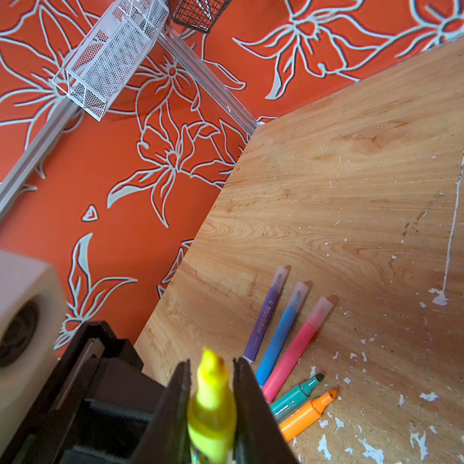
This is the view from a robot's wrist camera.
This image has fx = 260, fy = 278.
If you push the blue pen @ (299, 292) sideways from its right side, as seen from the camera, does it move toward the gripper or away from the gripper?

toward the gripper

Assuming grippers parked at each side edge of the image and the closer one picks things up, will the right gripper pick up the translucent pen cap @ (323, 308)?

yes

